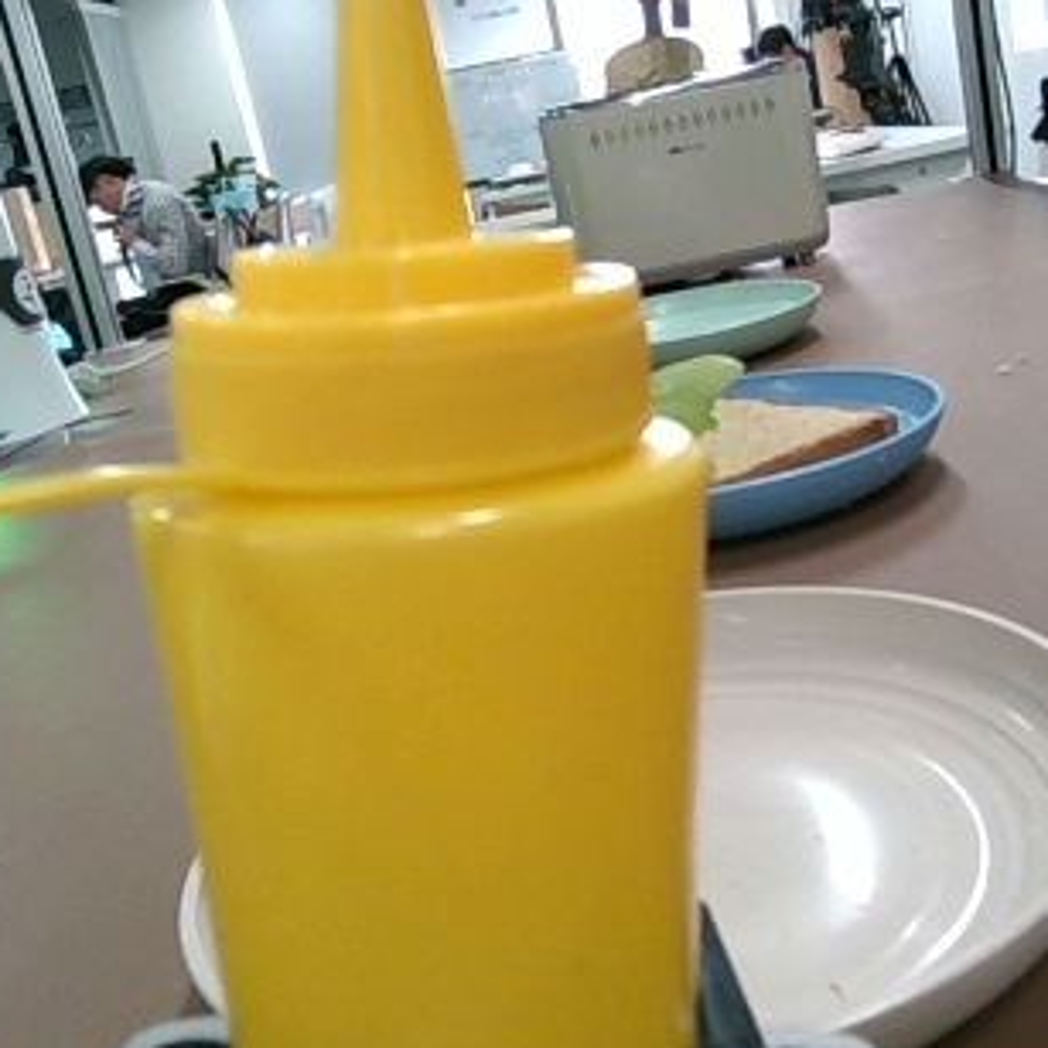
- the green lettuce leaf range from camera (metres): 0.521
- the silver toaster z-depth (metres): 1.206
